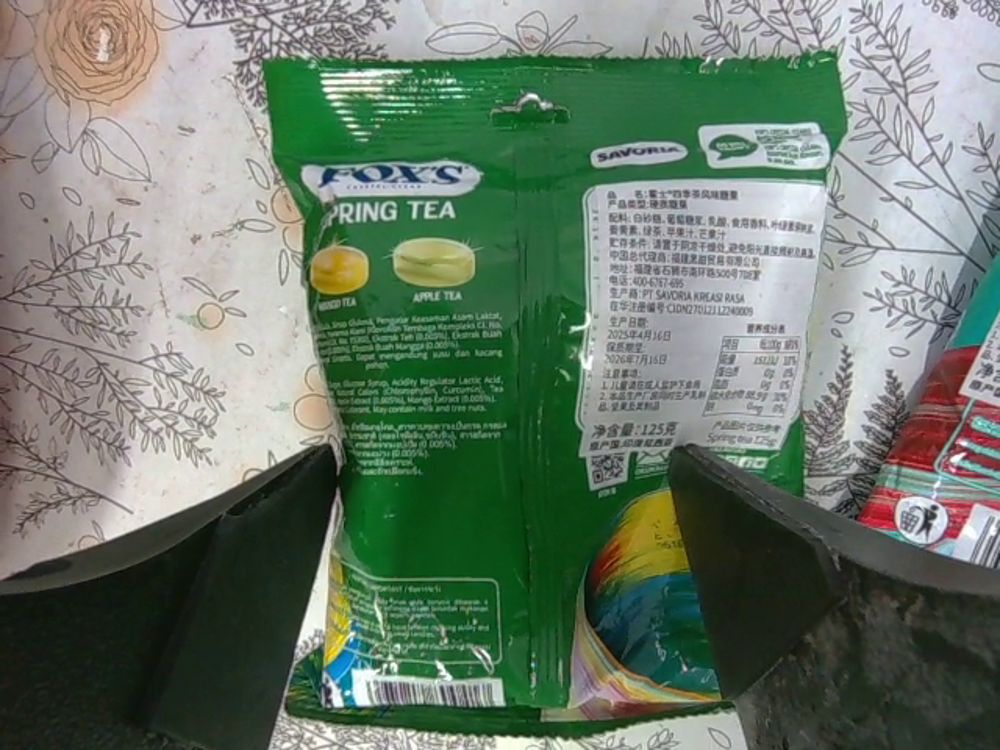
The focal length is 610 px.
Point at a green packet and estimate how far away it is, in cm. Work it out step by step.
Location: (560, 264)
Endpoints: (555, 58), (562, 708)
Span in pixels = √((562 - 555)² + (708 - 58)²) = 650 px
Real span ≈ 15.2 cm
Distance = focal length × real span / span in pixels = 610 × 15.2 / 650 = 14.3 cm
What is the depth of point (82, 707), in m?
0.07
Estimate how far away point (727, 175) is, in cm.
13.6
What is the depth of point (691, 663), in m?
0.14
